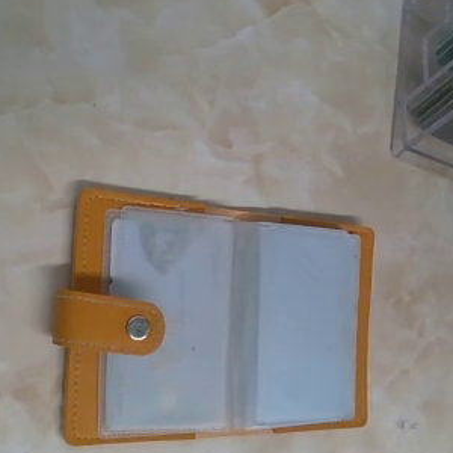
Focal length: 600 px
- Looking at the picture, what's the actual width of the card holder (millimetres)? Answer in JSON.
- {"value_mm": 103}
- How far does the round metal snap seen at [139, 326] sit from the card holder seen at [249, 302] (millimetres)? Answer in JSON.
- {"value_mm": 59}
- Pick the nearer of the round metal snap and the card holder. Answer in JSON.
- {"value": "round metal snap"}
